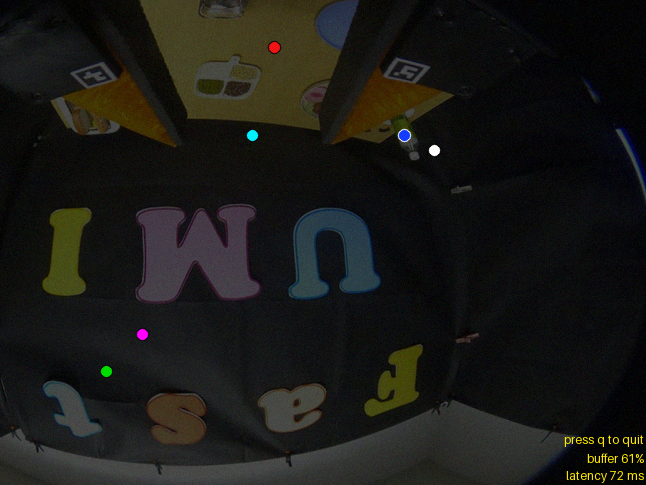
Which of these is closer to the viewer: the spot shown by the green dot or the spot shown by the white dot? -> spot shown by the green dot
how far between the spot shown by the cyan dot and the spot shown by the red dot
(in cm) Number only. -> 41
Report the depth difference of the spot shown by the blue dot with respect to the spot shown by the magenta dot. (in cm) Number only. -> 19
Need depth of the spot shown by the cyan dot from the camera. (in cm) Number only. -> 84
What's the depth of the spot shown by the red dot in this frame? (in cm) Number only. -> 48
